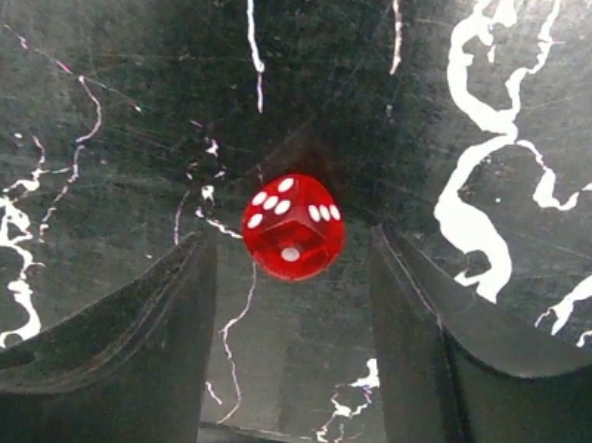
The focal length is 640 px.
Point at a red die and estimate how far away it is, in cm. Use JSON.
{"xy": [293, 222], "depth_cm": 14.1}
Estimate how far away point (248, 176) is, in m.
0.152
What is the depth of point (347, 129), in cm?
14.2
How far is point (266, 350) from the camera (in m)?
0.192
